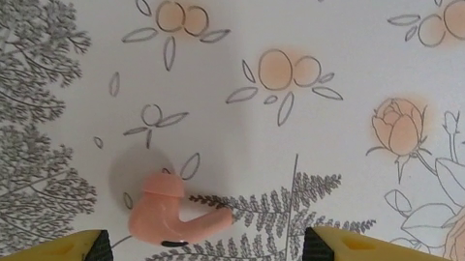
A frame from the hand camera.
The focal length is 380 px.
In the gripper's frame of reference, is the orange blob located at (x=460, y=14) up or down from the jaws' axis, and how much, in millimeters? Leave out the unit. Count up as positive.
47
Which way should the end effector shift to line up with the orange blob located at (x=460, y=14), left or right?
right
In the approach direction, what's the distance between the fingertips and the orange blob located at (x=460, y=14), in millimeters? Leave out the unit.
49
